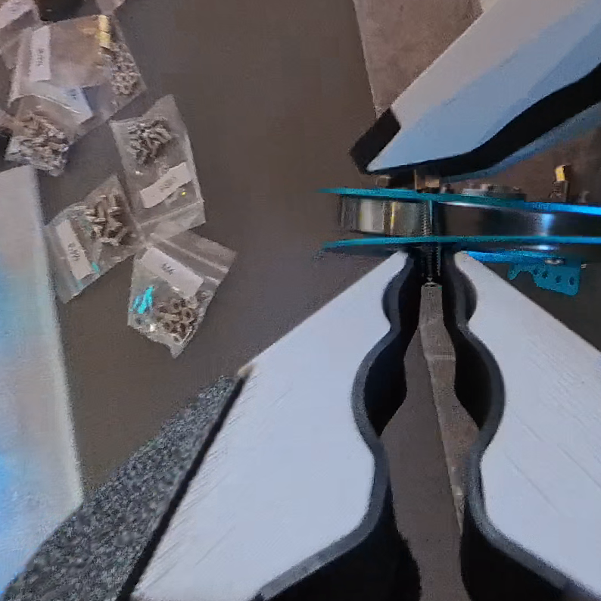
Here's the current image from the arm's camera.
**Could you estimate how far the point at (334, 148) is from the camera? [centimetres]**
It's 27.0 centimetres away.

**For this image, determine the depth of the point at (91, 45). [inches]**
Looks like 12.8 inches.

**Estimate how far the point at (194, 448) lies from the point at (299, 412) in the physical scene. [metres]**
It's about 0.014 metres.

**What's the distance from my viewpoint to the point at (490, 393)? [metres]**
That's 0.093 metres.

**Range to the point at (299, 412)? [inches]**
Around 3.5 inches.

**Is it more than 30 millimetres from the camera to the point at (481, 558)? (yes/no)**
yes

